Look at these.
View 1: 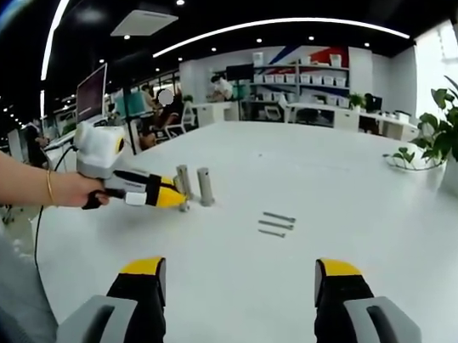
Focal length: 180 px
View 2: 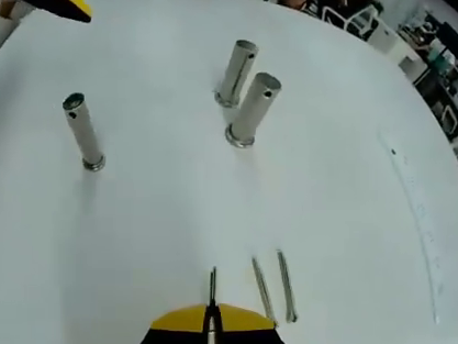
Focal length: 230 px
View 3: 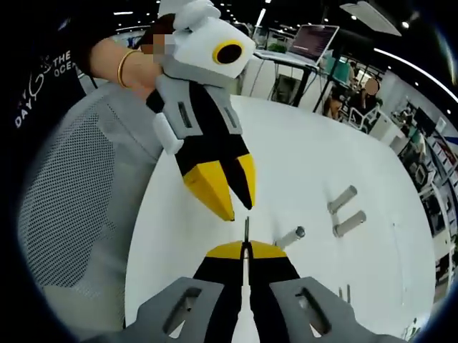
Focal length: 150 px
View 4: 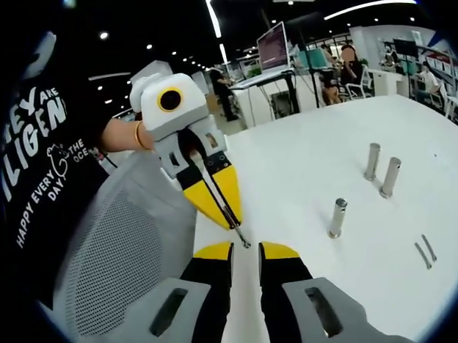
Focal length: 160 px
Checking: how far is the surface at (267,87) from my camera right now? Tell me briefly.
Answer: Somewhere near 1.76 m.
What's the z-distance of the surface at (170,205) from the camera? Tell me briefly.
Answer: It's about 0.31 m away.
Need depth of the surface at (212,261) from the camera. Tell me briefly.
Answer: 0.08 m from the camera.
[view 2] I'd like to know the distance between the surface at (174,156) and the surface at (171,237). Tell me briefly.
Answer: I get 0.06 m.
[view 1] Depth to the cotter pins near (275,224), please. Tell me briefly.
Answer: It's roughly 0.25 m from the lens.
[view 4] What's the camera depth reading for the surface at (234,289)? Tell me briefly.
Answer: Looks like 0.15 m.
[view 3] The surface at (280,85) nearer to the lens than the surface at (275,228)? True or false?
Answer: false
